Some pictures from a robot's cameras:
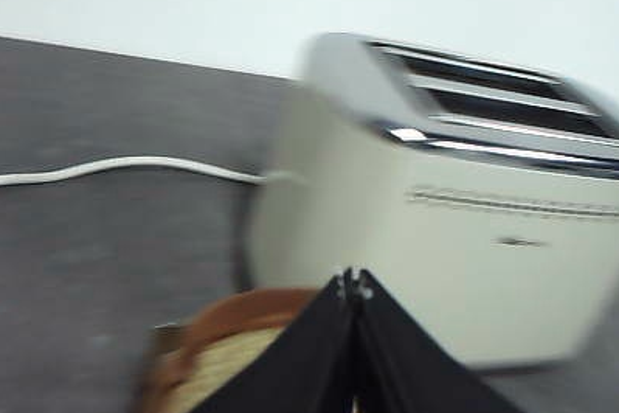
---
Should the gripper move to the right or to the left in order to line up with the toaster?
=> right
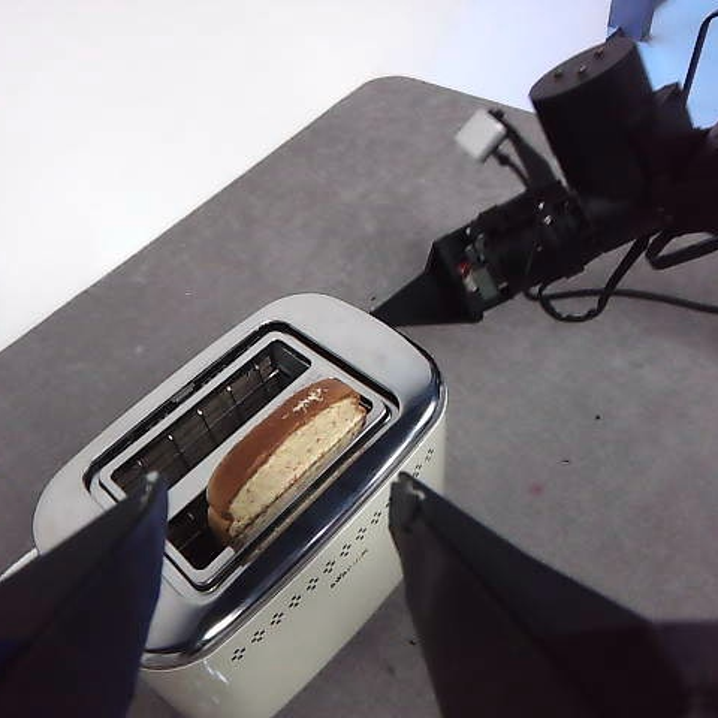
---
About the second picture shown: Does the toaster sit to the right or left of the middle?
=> left
